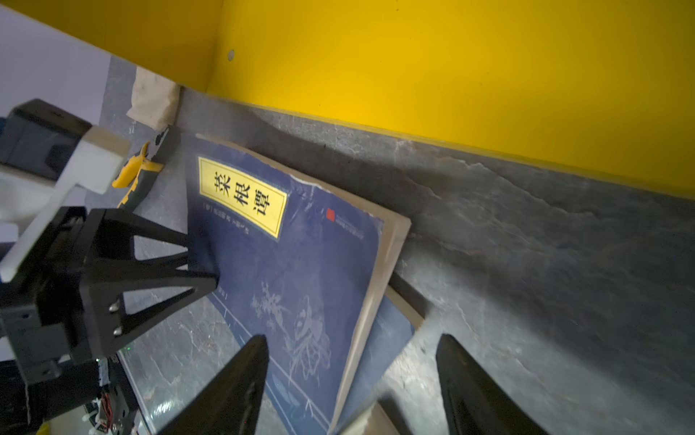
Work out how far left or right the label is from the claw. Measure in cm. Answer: 6.5 cm to the left.
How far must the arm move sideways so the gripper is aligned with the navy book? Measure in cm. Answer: 3.0 cm to the left.
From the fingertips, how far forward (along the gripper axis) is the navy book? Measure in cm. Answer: 6.8 cm forward.
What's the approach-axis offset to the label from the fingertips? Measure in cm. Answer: Something like 9.9 cm.
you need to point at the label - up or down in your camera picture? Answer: Camera frame says up.
